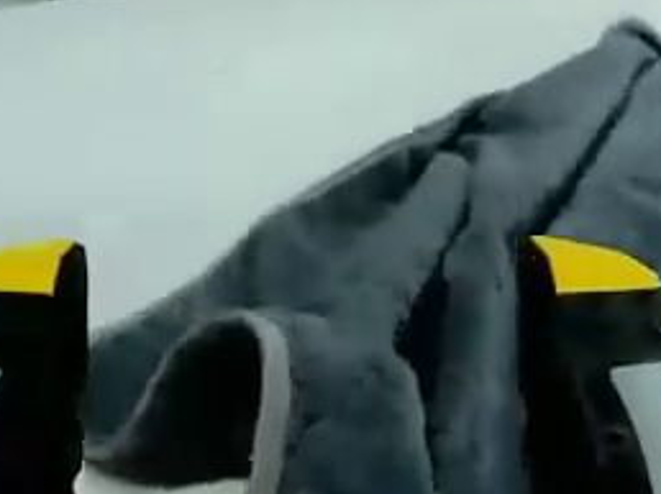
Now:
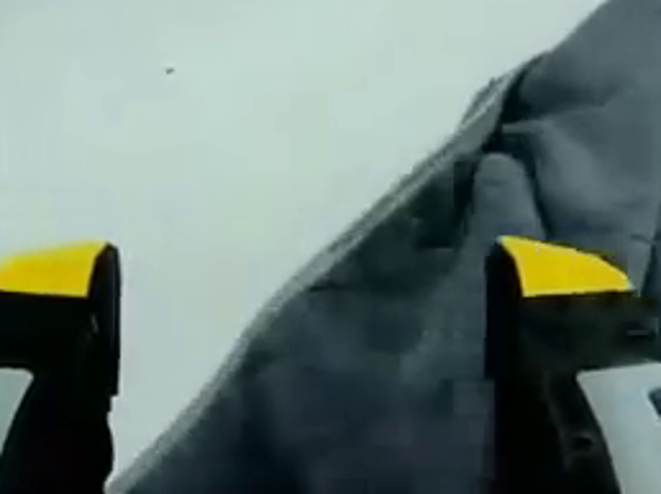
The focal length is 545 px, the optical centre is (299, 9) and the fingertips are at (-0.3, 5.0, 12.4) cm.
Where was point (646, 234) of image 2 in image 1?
[543, 223]
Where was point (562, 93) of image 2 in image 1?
[512, 120]
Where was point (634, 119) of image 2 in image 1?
[566, 144]
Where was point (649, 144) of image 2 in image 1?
[572, 163]
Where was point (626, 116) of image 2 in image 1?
[560, 142]
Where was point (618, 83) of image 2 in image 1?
[562, 118]
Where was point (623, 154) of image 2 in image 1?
[547, 168]
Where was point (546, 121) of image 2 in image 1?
[493, 138]
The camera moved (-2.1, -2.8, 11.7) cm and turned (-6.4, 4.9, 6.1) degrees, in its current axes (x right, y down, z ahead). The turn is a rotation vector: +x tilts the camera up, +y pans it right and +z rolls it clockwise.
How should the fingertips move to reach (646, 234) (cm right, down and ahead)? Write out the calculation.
In image 1: (543, 223)
Lens distortion: too large to triangulate
Depth by eye ≈ 17.1 cm
Right of the camera ≈ 13.9 cm
Down from the camera ≈ 9.0 cm
Offset = (right, down, depth) - fingertips = (13.9, 9.0, 17.1) - (-0.3, 5.0, 12.4) = (14.2, 4.0, 4.7) cm
Between the fingers? no
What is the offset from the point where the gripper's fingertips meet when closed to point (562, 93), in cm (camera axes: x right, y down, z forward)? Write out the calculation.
In image 1: (512, 120)
Lens distortion: large, but it mostly cancels out here
With the camera's turn undone = (512, 120) rotated by (6.4, -4.9, -6.1) degrees = (464, 36)
Disparity in x = 464 - 562 = -98 px
Pixels from centre = 464 - 299 = 165 px
Depth = (focal length * move right - pixels from centre * move ahead) / disparity = (545 * (-2.1) - 165 * 11.7) / (-98) = (-1144.5 - 1930.5) / (-98) = -3075 / (-98) = 31.4 cm
Right of the camera ≈ 16.7 cm
Down from the camera ≈ 5.3 cm
Offset = (right, down, depth) - fingertips = (16.7, 5.3, 31.4) - (-0.3, 5.0, 12.4) = (17.0, 0.3, 19.0) cm
Between the fingers? no
